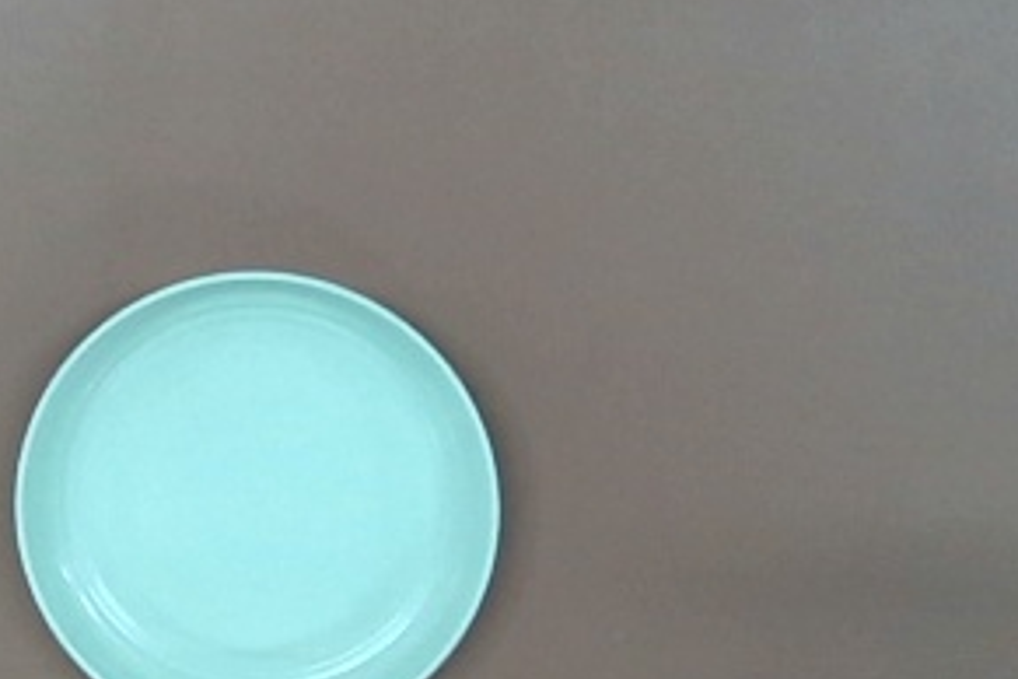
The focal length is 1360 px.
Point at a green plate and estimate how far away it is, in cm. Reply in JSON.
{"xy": [253, 502], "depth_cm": 57.3}
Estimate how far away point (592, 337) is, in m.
0.562
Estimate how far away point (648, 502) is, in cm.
57.3
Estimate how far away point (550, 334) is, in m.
0.563
